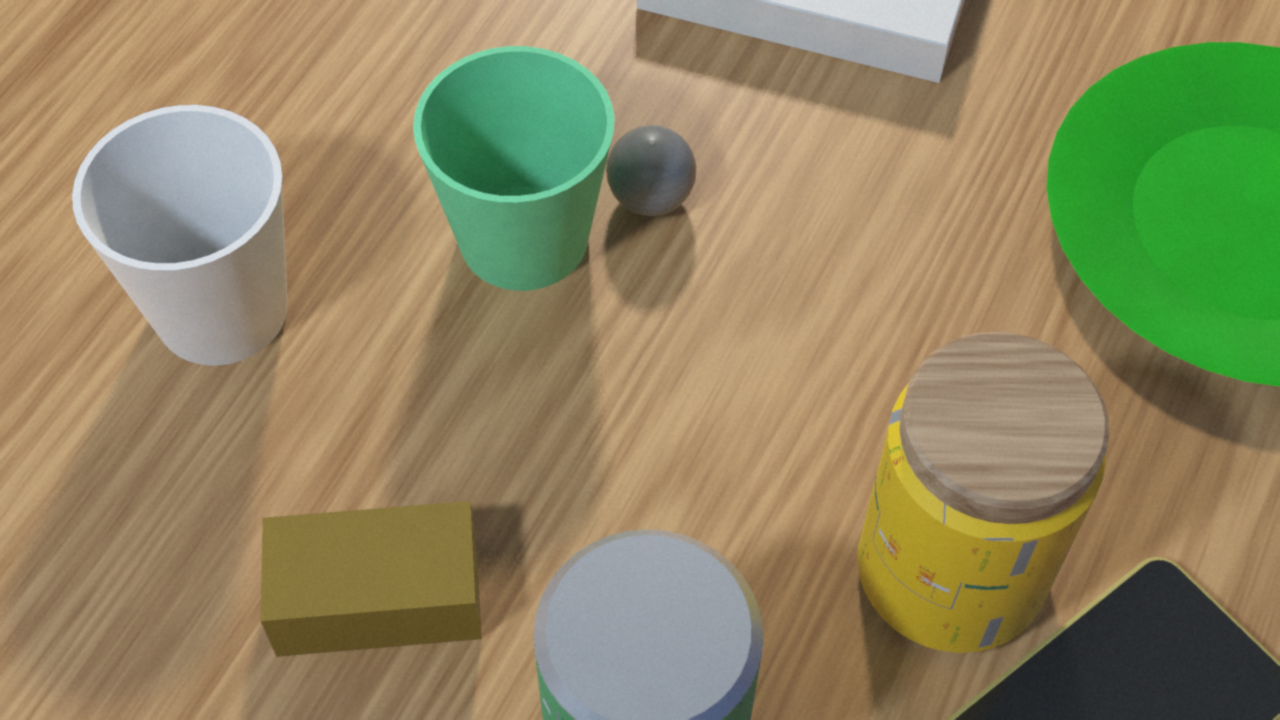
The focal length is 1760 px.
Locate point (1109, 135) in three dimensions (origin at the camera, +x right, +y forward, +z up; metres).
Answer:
(0.213, 0.799, 0.102)

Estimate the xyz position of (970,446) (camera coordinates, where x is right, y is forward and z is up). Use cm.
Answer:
(11.0, 58.6, -2.9)

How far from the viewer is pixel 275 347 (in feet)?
2.461

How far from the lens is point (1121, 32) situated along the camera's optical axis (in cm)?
84.7

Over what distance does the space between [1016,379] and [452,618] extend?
8.91 inches

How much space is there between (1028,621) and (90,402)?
0.391 metres

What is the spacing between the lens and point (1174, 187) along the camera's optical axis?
79.3cm

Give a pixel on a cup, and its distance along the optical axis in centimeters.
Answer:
(517, 150), 77.4 centimeters

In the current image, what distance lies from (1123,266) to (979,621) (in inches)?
7.75

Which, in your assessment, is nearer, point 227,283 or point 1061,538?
point 1061,538

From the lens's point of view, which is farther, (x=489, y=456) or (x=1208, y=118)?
(x=1208, y=118)

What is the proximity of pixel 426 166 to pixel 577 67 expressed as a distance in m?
0.078

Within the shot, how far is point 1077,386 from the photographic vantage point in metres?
0.599

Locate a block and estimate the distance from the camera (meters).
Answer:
(370, 578), 0.656 meters

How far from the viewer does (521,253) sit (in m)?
0.733

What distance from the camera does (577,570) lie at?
57.5 cm

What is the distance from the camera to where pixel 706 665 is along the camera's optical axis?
55.8cm

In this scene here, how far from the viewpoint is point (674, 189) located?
76.2cm

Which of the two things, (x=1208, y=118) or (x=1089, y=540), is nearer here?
(x=1089, y=540)
